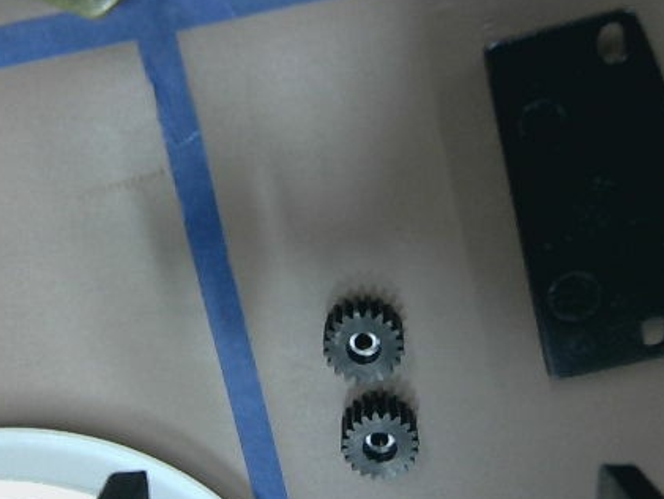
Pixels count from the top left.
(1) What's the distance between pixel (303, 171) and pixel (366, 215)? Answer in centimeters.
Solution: 2.0 centimetres
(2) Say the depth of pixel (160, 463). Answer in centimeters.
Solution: 21.6 centimetres
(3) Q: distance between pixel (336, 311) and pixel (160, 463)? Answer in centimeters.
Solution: 7.1 centimetres
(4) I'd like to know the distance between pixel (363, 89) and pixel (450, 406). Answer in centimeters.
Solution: 9.3 centimetres
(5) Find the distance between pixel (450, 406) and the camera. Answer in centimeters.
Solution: 21.1 centimetres
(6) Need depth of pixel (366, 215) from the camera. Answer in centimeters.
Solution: 19.3 centimetres
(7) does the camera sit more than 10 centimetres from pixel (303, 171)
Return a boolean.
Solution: true
